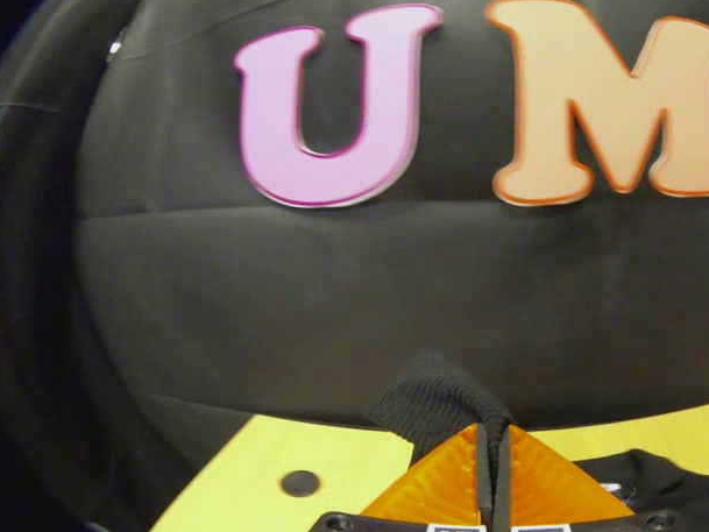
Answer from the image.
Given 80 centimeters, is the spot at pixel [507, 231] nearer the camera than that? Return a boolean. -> True
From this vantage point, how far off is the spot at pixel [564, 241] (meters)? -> The spot at pixel [564, 241] sits about 0.350 meters away.
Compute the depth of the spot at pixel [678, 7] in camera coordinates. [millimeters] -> Estimated at 206 millimeters.
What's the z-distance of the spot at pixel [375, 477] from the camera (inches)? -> It's 13.8 inches away.
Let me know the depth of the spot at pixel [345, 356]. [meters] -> The spot at pixel [345, 356] sits about 0.459 meters away.
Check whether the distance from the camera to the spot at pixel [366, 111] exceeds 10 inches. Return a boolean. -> True
